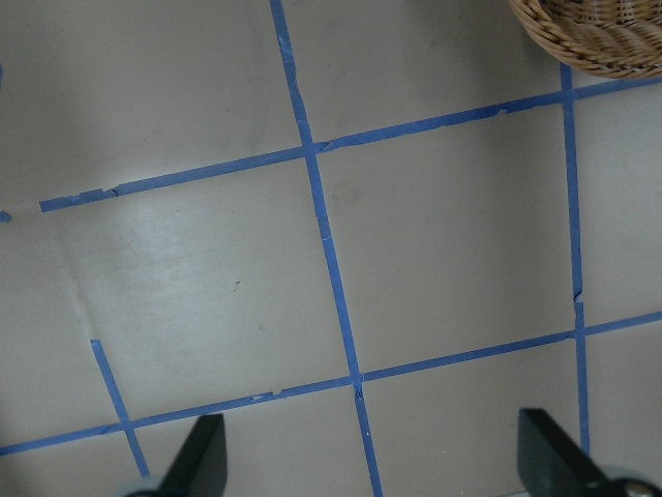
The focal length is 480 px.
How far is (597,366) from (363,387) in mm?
252

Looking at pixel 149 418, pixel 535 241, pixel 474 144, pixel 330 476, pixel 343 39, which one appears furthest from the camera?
pixel 330 476

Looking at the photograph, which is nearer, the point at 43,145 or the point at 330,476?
the point at 43,145

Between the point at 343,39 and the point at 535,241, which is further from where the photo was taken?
the point at 535,241

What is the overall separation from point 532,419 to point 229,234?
35.5cm

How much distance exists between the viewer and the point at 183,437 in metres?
0.510

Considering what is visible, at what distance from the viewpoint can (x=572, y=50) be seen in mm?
354

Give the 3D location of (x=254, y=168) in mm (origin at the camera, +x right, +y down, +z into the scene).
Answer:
(-74, -70, 432)

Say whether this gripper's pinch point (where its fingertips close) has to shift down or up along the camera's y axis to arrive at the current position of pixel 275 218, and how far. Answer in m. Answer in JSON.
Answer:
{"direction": "up", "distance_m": 0.085}

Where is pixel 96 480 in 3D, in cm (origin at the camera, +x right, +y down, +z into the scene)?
(-26.3, 25.7, 52.0)

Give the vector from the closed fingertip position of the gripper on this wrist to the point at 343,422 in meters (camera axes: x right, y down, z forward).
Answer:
(-0.004, 0.131, 0.355)

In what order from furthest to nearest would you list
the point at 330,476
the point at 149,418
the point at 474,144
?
the point at 330,476, the point at 149,418, the point at 474,144

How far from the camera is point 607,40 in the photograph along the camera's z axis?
38.0cm

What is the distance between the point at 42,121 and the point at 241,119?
0.170 m

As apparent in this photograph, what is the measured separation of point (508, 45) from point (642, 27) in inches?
4.25

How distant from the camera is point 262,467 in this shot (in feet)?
1.725

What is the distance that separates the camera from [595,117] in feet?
1.429

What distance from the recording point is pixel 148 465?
0.517 meters

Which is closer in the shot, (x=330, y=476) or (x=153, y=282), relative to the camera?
(x=153, y=282)

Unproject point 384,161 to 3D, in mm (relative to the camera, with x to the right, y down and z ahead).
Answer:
(43, -77, 436)

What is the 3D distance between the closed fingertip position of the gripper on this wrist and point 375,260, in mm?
309

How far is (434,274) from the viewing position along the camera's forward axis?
471 millimetres

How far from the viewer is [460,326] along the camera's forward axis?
1.605ft

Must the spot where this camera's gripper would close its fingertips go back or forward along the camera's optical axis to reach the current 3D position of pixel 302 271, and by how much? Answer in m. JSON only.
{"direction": "forward", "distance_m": 0.303}

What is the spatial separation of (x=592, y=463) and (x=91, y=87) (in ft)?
1.441

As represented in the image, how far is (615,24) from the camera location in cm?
40.2

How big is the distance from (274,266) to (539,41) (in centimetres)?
29.1
